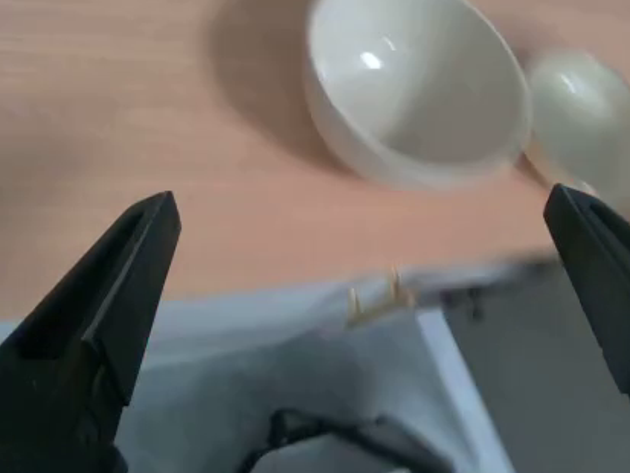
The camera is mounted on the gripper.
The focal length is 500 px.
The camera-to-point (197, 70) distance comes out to 28 centimeters.
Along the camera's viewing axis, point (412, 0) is 28 centimeters out.
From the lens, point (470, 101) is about 29 centimeters away.
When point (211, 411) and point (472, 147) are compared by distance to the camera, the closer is point (472, 147).
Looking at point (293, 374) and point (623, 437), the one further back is point (293, 374).
